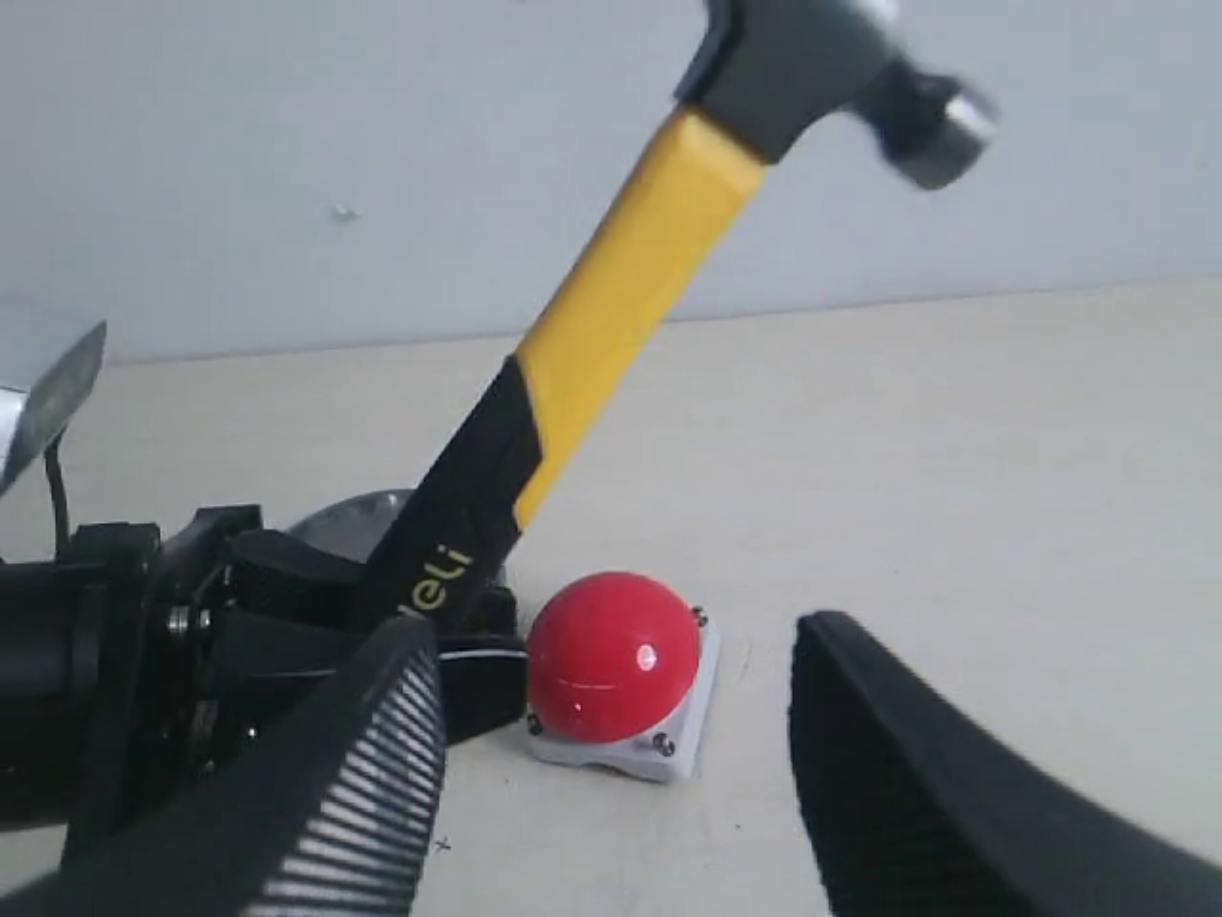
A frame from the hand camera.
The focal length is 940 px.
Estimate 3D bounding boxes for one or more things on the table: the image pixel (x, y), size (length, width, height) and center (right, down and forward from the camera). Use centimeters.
red button: [613, 654], [7.9, 7.3, 7.2], [0.5, 11.0, 48.6] cm

